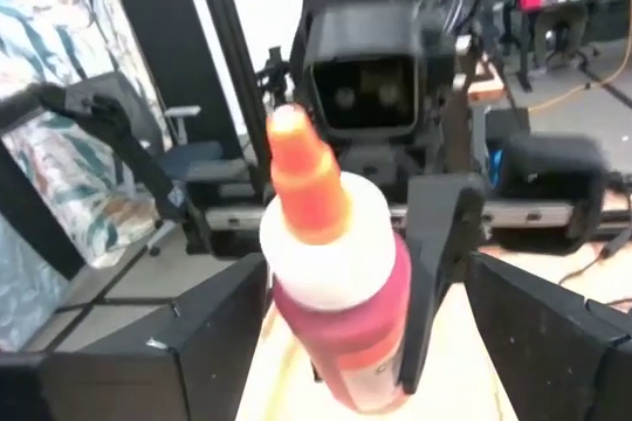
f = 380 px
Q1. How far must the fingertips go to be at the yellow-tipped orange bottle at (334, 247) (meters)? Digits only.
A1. 0.038

